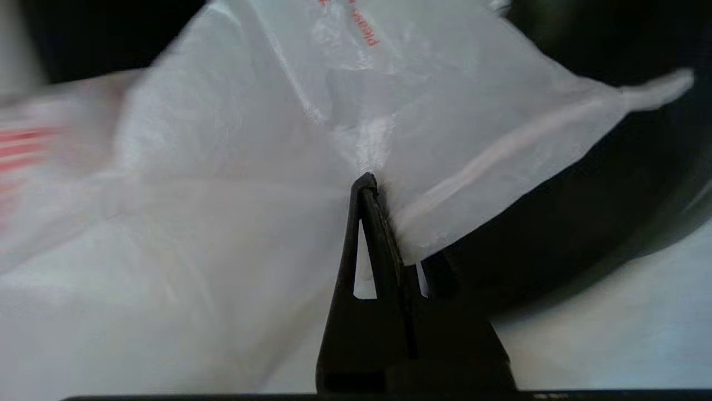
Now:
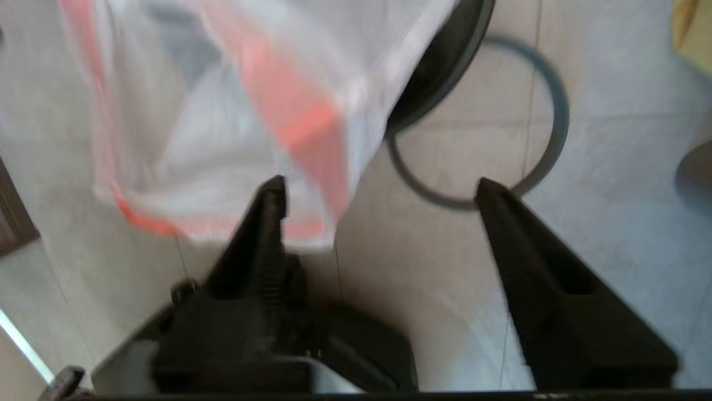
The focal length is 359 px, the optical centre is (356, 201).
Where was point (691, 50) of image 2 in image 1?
out of view
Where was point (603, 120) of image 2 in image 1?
out of view
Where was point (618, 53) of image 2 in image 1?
out of view
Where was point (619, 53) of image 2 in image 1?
out of view
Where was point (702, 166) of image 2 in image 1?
out of view
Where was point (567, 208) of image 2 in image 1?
out of view
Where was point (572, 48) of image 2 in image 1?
out of view
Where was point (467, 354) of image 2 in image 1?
out of view
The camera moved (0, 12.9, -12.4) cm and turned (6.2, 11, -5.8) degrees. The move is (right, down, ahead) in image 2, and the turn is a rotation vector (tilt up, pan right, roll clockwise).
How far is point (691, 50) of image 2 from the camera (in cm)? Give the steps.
Match in image 1: out of view, so can't triangulate
Depth ≈ 42.7 cm
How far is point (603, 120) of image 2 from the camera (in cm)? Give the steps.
Match in image 1: out of view, so can't triangulate
Depth ≈ 50.5 cm
